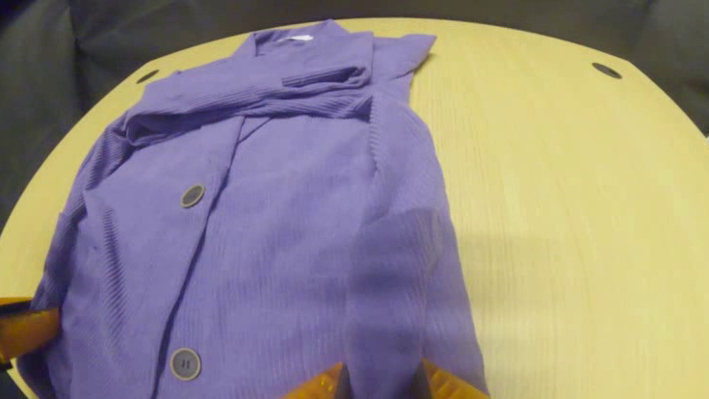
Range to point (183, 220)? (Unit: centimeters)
Around 19 centimeters.
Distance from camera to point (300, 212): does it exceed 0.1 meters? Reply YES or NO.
YES
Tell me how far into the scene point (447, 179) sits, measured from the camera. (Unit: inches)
The depth is 8 inches.
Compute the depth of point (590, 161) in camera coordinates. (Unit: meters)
It's about 0.20 meters away.
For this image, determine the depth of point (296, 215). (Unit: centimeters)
Point (296, 215) sits about 18 centimeters away.
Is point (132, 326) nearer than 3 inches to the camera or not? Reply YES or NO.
NO
